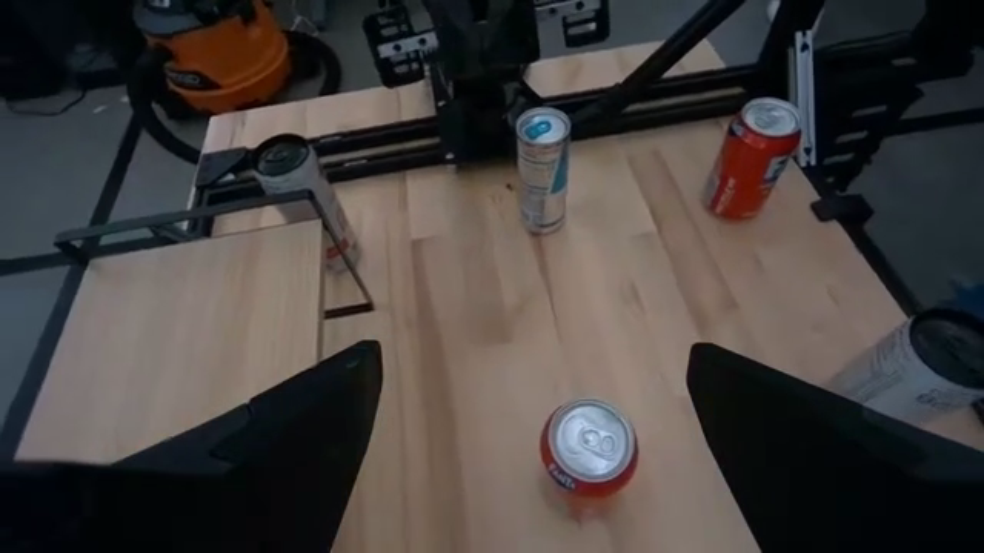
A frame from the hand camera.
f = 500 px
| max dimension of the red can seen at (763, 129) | 130 mm |
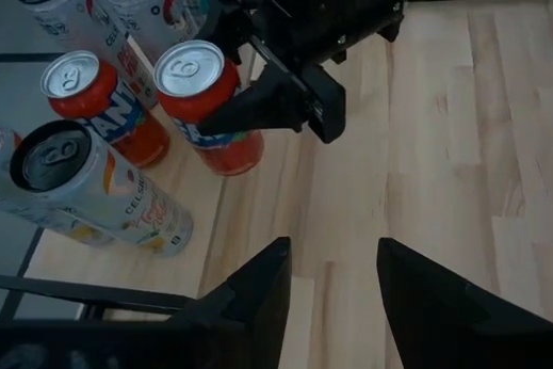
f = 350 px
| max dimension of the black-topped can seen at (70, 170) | 157 mm |
